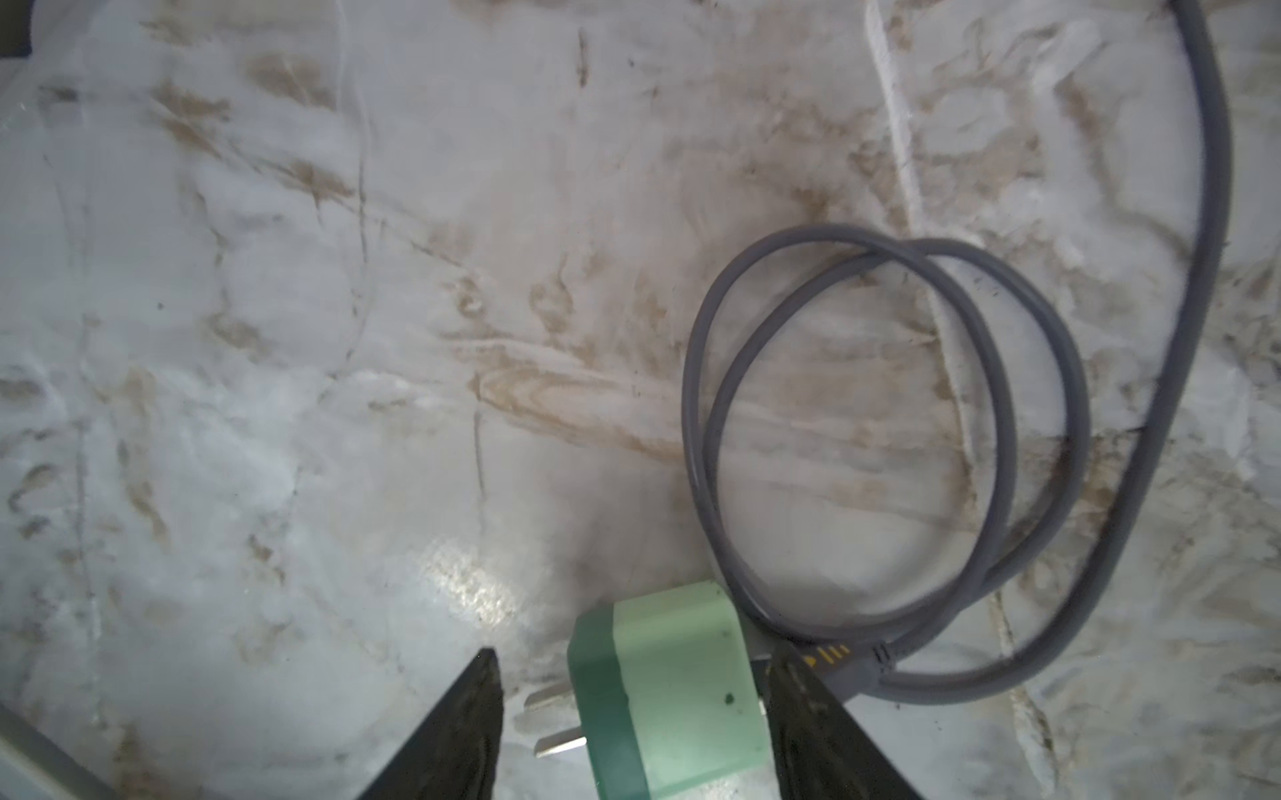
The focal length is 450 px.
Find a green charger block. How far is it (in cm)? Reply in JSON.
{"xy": [660, 671], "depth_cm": 10.6}
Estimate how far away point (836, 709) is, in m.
0.075
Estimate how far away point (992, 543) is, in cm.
13.6
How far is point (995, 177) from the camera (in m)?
0.142
